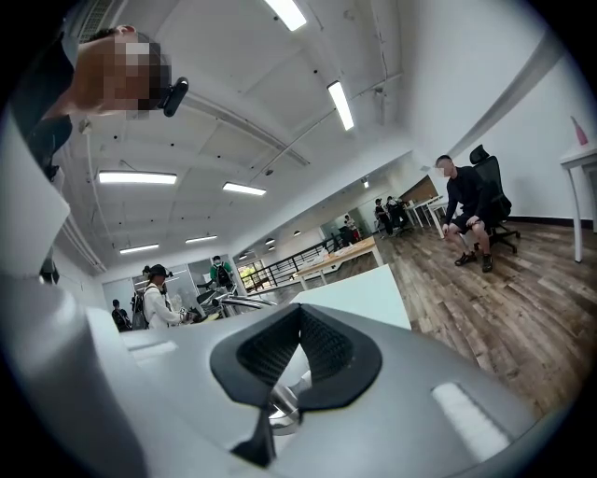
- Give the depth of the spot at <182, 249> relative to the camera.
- approximately 4.467 m
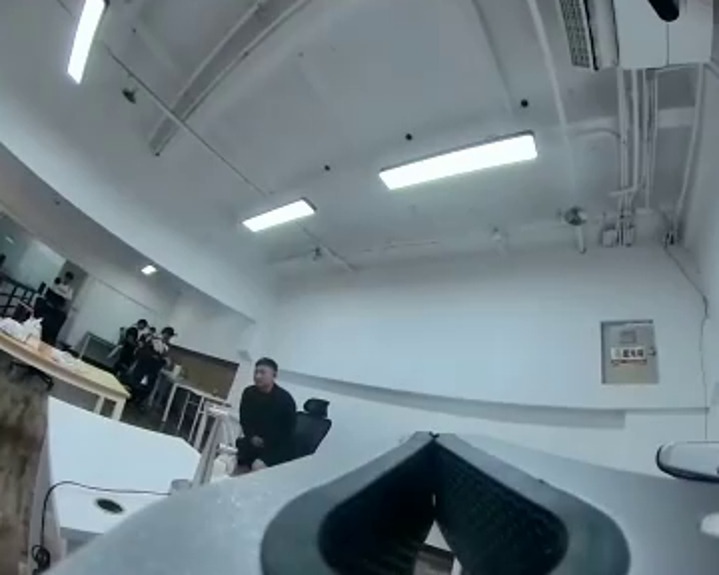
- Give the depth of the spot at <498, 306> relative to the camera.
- approximately 2.743 m
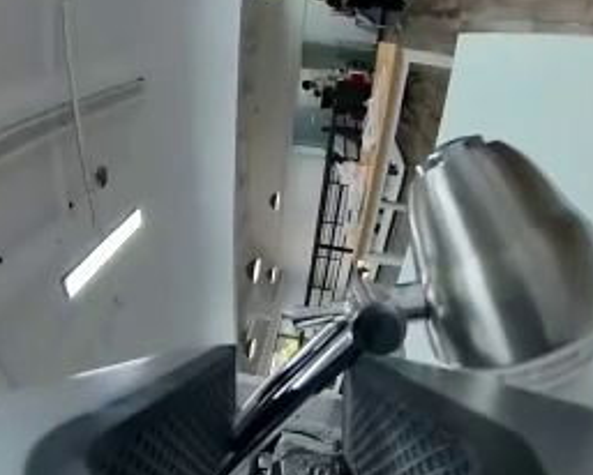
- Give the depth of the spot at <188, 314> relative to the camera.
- approximately 5.908 m
